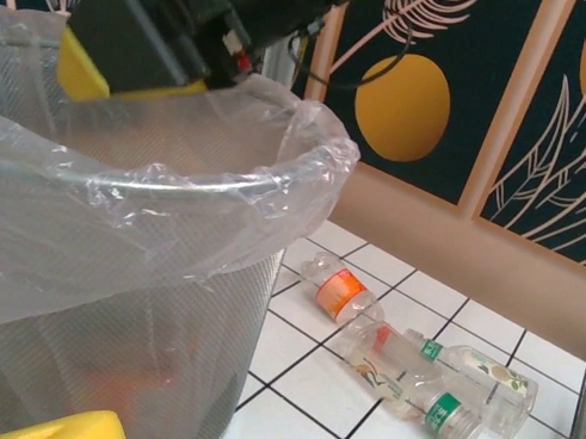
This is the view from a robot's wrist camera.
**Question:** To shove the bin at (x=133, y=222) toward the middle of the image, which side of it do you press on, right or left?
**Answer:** left

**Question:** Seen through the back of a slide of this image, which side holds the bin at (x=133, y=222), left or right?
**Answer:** right

